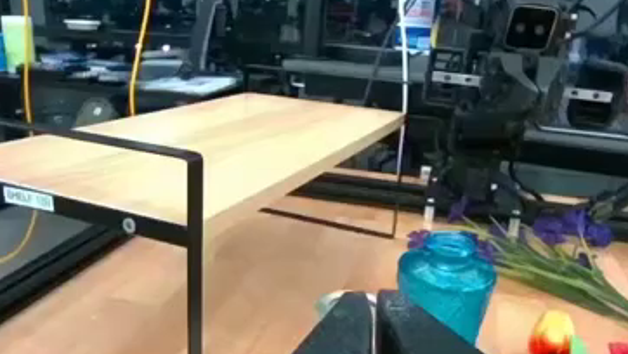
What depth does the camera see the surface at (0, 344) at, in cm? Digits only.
41.1
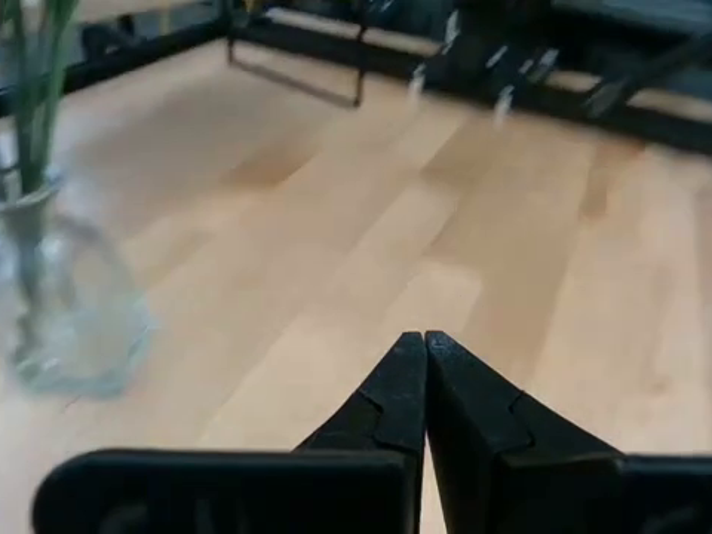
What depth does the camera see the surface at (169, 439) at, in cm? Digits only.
23.4
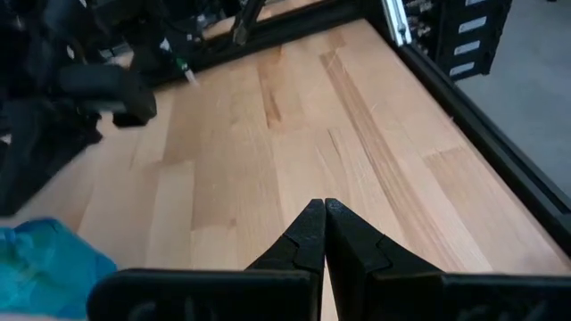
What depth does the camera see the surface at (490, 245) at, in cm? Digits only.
21.5
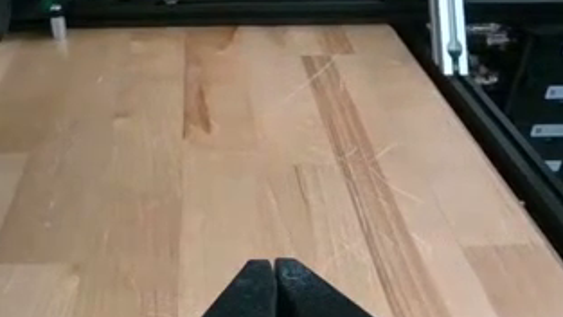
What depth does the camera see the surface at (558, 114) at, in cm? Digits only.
62.1
